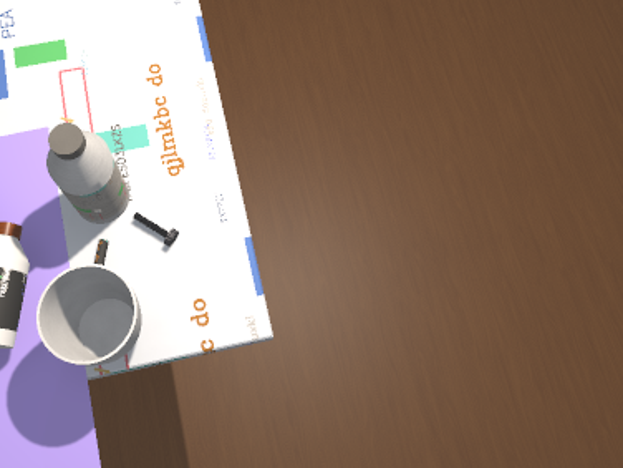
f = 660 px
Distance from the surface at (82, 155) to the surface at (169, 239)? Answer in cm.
~15 centimeters
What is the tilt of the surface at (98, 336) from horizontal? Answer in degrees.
~0 degrees
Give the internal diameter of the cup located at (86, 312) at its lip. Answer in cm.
~8 centimeters
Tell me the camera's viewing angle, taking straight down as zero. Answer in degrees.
~16 degrees
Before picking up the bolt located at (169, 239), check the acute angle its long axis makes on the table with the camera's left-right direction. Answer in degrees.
~30 degrees
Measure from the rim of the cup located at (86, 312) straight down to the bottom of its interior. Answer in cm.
~10 centimeters
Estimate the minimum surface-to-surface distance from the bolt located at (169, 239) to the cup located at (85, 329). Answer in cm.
~7 centimeters
